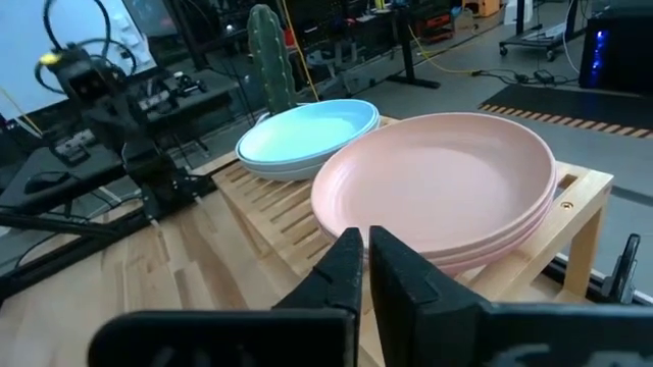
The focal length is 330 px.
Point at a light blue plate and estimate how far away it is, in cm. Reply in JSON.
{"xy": [311, 130], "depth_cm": 49.9}
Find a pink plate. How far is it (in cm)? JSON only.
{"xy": [443, 177], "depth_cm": 30.3}
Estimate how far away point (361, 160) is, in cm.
35.1
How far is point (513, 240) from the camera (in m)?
0.209
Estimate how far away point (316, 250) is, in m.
0.305
